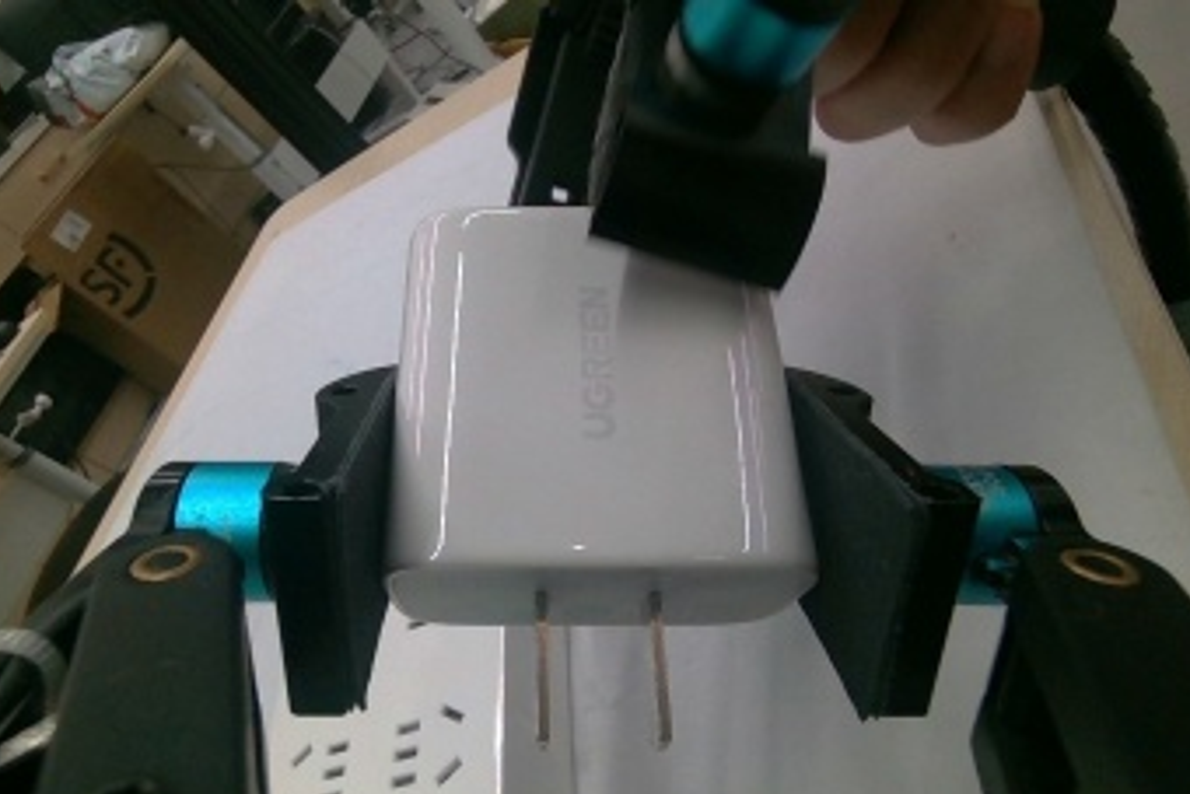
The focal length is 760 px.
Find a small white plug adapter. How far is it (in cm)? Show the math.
Position in the image: (596, 484)
Edges: (397, 417), (789, 417)
Apparent size = 789 - 397 = 392 px
Physical size ~ 4.9 cm
Depth = focal length * physical size / apparent size = 760 * 4.9 / 392 = 9.5 cm
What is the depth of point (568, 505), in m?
0.088
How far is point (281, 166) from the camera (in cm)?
220.0
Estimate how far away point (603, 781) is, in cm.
18.5
